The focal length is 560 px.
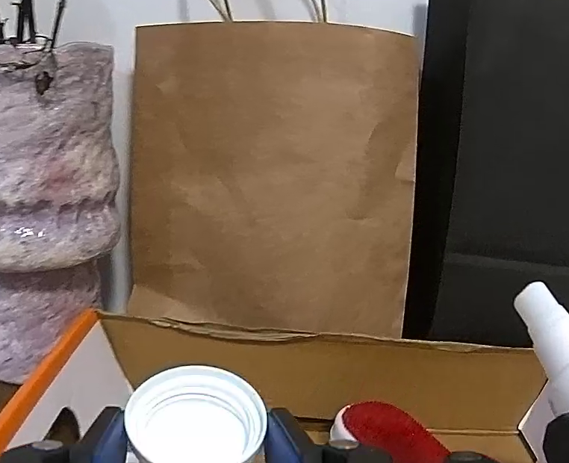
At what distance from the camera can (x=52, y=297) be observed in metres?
0.355

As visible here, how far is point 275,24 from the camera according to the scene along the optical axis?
0.365 metres

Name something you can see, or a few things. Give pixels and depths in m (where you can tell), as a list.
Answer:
- white screw cap [196, 430]: 0.142 m
- brown paper bag [269, 175]: 0.377 m
- open cardboard box [321, 365]: 0.350 m
- red-and-white brush [388, 440]

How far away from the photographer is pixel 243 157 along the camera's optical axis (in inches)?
14.90

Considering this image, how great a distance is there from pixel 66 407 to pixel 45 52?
0.673 feet

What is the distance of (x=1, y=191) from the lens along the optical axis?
1.005ft

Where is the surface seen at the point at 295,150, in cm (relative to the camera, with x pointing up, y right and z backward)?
(5.5, 0.8, -37.4)

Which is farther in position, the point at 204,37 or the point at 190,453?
the point at 204,37

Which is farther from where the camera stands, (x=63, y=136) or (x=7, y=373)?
(x=7, y=373)

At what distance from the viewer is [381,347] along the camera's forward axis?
1.137 feet

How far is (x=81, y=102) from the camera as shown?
328 millimetres

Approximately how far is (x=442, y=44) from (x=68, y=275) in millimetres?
307

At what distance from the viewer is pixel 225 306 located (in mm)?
393

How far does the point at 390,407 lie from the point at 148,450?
0.227 m

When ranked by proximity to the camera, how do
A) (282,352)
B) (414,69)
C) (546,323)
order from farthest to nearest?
(414,69) → (282,352) → (546,323)

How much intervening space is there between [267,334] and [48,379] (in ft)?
0.462

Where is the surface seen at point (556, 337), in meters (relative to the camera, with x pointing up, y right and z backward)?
(-0.032, 0.090, -0.164)

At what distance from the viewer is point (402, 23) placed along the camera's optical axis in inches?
16.46
